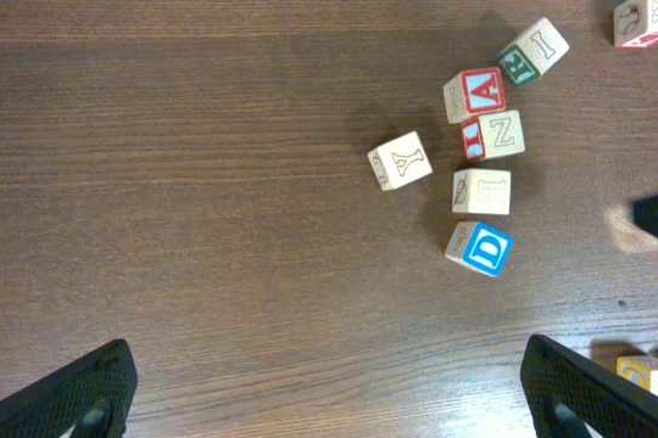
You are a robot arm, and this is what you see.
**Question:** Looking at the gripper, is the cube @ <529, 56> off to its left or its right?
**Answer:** right

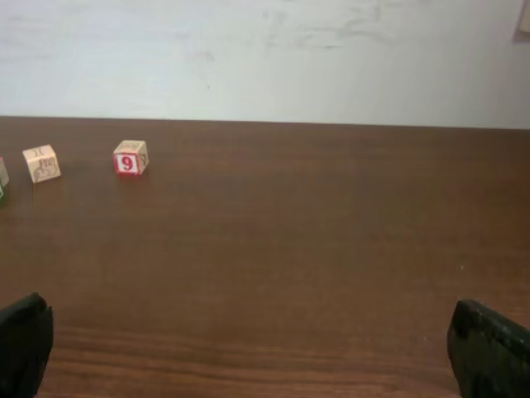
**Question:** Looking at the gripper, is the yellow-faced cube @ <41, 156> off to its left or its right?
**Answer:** left

